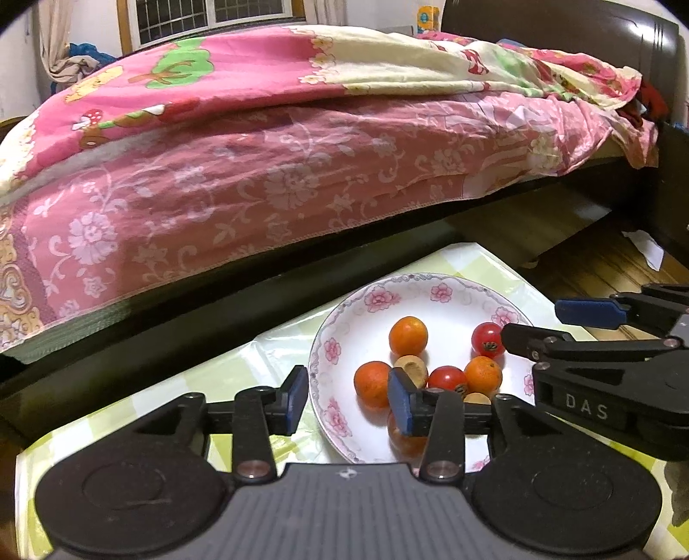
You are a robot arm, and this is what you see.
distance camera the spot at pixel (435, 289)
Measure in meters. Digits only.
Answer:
0.28
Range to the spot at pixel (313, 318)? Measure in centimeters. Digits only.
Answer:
29
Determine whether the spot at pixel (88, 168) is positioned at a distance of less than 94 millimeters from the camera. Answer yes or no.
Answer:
no
